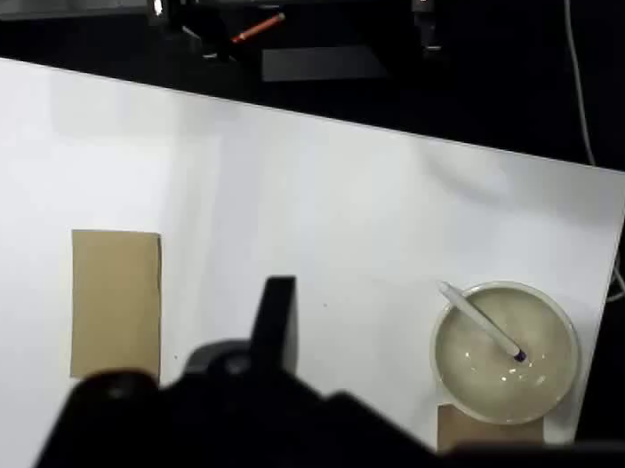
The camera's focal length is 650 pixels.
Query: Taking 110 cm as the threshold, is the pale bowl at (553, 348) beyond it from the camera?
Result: No.
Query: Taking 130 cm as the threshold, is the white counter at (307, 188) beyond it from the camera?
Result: No.
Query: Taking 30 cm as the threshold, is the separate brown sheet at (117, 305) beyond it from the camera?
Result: Yes.
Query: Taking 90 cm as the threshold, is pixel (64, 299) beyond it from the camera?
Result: No.
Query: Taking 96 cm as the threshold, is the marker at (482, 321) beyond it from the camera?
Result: No.
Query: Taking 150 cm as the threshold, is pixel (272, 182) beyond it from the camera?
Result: No.
